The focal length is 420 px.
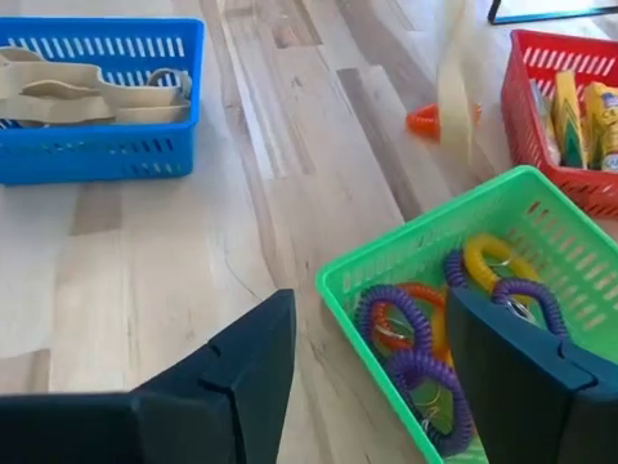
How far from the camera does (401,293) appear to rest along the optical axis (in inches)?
8.49

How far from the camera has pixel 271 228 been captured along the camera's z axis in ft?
0.92

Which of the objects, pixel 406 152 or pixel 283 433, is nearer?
pixel 283 433

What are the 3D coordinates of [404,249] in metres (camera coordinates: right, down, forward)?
(0.053, 0.009, 0.225)

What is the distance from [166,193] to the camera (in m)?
0.29

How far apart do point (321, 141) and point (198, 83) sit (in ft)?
0.33

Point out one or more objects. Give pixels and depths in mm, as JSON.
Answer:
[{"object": "blue basket", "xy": [75, 148], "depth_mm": 260}]

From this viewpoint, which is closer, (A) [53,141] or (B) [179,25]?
(A) [53,141]

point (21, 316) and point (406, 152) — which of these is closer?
point (21, 316)

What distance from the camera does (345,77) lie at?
0.37 meters

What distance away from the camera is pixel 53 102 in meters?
0.28

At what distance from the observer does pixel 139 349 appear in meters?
0.23

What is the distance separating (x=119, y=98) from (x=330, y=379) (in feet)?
0.69

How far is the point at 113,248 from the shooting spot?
0.27 meters

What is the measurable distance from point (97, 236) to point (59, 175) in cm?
5.0

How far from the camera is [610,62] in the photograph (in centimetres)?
32.7

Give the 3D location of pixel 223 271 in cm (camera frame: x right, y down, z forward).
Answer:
(-5.2, 2.4, 26.1)

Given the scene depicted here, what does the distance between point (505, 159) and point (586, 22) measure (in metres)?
0.26
